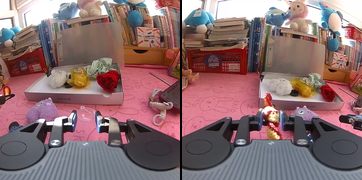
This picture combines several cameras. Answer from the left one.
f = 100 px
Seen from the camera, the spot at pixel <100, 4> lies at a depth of 38.8 centimetres.
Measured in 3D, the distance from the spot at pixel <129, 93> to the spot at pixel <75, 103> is 15.3 centimetres.
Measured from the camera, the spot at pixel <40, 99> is 28.5 centimetres away.
